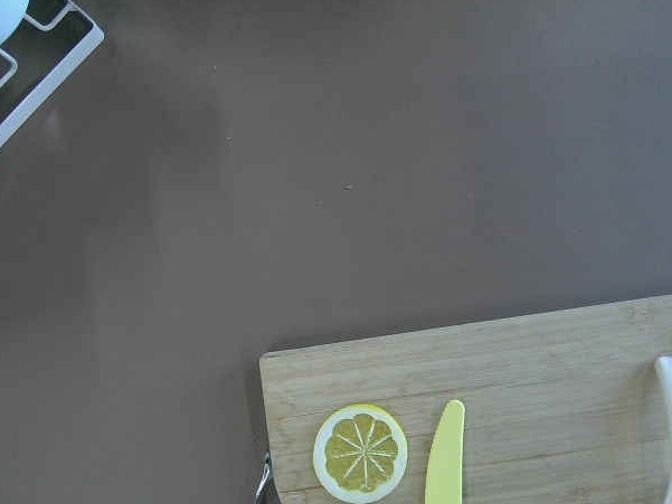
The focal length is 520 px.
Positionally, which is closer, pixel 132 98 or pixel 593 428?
pixel 593 428

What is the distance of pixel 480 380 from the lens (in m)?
0.328

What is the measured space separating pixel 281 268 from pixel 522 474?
0.200m

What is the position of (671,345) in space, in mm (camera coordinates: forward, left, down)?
(329, -213, 60)

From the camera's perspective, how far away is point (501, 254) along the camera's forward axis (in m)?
0.352

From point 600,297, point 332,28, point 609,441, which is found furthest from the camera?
point 332,28

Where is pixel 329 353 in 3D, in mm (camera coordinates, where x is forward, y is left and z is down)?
(331, 4, 65)

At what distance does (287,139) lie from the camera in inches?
14.31

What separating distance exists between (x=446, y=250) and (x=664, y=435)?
0.176m

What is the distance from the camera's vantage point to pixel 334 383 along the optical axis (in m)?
0.328

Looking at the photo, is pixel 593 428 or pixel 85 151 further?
pixel 85 151

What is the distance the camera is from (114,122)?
36.5 cm

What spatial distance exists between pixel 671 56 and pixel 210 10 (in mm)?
330

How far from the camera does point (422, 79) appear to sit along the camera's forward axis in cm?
36.8

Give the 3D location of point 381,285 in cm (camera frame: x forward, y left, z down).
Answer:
(35.0, -3.1, 2.3)

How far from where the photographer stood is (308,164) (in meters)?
0.361

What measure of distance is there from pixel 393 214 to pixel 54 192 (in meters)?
0.235

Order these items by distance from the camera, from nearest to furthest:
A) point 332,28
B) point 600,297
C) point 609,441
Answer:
point 609,441 < point 600,297 < point 332,28

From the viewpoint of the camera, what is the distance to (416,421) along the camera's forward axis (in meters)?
0.325

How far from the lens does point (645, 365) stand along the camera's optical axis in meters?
0.328

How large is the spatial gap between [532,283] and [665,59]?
0.189 metres

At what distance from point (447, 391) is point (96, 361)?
0.231m

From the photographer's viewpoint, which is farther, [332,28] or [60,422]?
[332,28]
